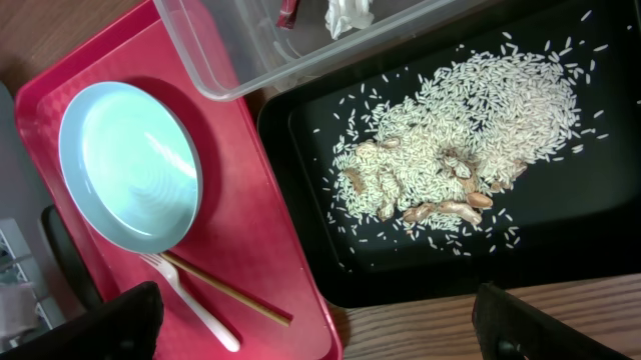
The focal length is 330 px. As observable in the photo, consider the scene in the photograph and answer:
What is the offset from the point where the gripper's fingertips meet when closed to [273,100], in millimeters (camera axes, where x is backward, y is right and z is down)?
(-155, -33, -96)

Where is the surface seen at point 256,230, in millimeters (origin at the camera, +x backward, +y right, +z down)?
(-330, -61, 52)

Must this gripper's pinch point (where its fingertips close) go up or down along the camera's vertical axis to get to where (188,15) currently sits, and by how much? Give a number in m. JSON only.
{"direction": "up", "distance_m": 0.137}

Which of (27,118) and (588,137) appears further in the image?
(27,118)

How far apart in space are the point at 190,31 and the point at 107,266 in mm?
353

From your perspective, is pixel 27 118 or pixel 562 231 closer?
pixel 562 231

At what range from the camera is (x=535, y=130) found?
23.2cm

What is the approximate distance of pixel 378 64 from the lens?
0.810ft

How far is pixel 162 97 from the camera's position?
323 millimetres

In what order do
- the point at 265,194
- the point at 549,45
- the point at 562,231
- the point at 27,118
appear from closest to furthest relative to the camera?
the point at 549,45
the point at 562,231
the point at 265,194
the point at 27,118

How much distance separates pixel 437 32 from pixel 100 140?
0.356 m

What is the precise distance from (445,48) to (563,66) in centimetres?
7.8

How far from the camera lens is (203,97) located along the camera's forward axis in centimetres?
30.9

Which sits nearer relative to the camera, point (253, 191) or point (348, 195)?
point (348, 195)

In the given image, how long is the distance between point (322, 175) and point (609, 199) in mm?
215

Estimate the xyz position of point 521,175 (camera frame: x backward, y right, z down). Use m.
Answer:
(-0.243, 0.153, -0.003)

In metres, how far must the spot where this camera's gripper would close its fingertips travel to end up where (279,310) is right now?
0.277

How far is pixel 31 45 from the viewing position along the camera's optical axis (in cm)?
36.2

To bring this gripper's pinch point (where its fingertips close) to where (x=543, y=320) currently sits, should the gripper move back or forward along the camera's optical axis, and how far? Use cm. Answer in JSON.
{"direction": "back", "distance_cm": 2.5}

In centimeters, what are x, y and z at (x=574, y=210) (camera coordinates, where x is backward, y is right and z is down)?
(-23.9, 19.1, 2.3)

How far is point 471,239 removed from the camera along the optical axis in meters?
0.267

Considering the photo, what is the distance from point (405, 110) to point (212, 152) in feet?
0.613

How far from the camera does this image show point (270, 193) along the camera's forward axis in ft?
1.028

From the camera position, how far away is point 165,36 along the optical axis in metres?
0.304

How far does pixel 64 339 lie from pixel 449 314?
298 millimetres

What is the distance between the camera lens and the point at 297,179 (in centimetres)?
29.1

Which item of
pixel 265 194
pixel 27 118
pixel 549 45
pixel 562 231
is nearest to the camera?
pixel 549 45
